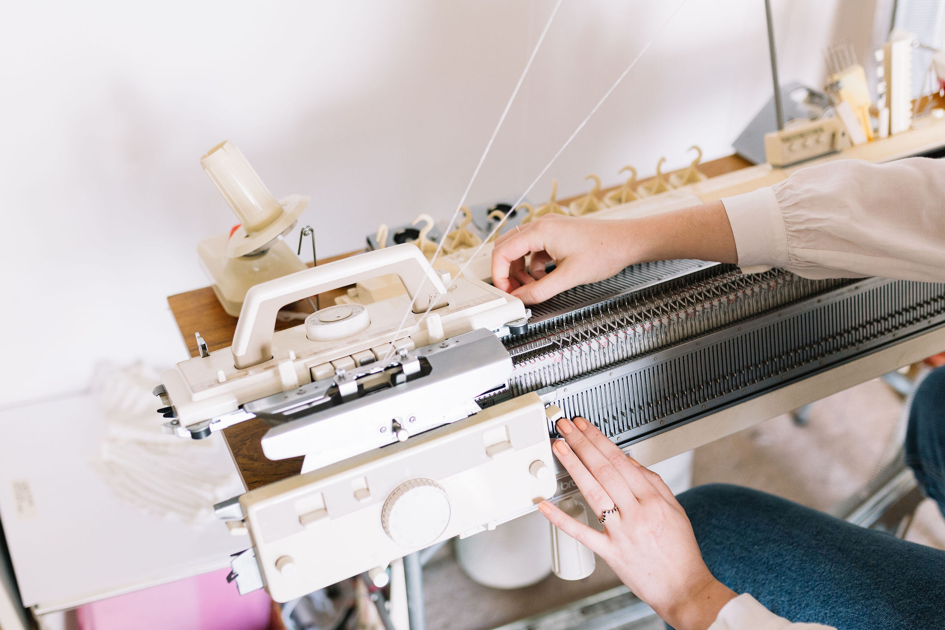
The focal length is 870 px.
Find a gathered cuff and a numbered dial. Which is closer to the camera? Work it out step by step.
Gathered cuff: pixel (757, 230), depth: about 73.3 cm
Numbered dial: pixel (416, 513), depth: about 59.1 cm
Comparison: 59.1 < 73.3
Closer: numbered dial
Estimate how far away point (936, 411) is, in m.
0.951
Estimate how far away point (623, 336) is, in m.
0.710
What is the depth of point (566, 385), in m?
0.695
